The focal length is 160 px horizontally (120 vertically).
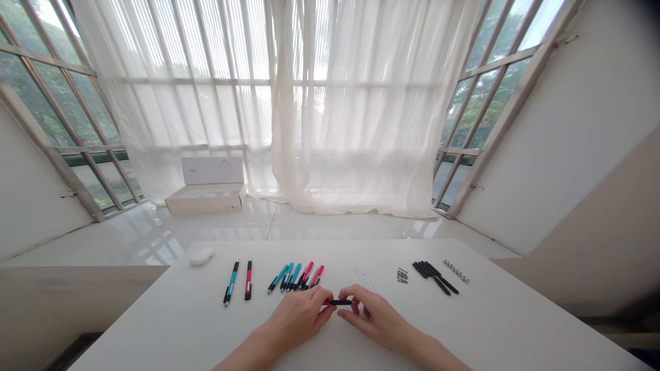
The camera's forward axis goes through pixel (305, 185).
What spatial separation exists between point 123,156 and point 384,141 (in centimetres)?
143.4

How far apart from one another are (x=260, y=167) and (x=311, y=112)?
504 mm

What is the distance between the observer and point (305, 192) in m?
0.979

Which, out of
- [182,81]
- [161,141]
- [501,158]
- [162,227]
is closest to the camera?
[501,158]

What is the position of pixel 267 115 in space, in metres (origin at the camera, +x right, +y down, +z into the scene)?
(-0.208, -0.508, 0.884)

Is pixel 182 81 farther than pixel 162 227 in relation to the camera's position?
No

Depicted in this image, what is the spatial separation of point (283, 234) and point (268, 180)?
56.8 centimetres

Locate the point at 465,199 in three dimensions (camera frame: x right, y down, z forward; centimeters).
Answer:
(75.0, 9.4, 75.4)

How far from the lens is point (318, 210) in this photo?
2.887ft

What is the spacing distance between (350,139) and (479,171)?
0.595 meters

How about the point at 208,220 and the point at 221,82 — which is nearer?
the point at 221,82

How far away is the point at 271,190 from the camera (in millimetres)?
1100

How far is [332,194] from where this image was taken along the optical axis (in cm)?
99.3

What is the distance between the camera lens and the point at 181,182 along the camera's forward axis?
39.60 inches

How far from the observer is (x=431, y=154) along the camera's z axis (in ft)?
2.896

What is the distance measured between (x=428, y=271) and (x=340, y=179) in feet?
2.180

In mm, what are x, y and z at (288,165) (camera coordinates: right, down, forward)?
(-91, -143, 881)

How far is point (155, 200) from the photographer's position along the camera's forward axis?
38.28 inches

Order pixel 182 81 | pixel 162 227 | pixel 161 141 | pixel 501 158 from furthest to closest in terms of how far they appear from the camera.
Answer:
pixel 162 227
pixel 161 141
pixel 182 81
pixel 501 158

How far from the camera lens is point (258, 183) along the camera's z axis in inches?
42.32

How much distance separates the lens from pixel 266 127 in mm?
912

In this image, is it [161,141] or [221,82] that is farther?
[161,141]

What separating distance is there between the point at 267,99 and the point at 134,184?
3.254 feet
